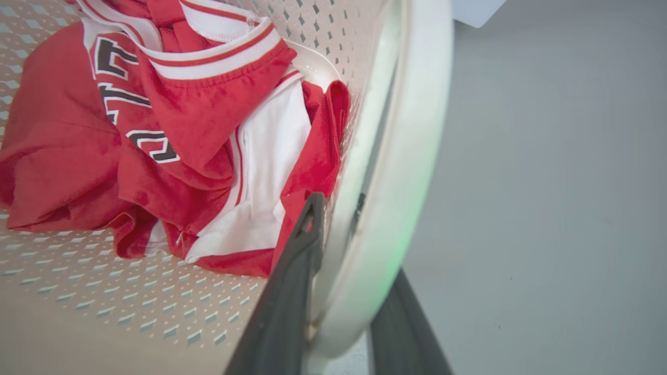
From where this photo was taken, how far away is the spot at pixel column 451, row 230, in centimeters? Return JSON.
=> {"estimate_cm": 29.5}
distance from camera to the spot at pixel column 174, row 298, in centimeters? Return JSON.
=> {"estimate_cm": 16.0}
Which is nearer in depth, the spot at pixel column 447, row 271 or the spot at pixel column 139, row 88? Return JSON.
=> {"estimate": "spot at pixel column 139, row 88"}
